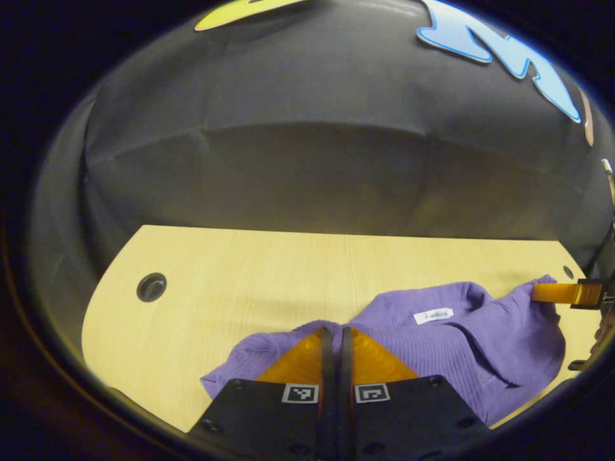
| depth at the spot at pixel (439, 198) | 25.2 centimeters |
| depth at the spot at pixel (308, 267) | 26.6 centimeters |
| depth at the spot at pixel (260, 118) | 22.6 centimeters |
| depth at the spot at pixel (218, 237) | 31.5 centimeters |
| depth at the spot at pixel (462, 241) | 29.9 centimeters |
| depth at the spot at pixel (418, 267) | 25.6 centimeters |
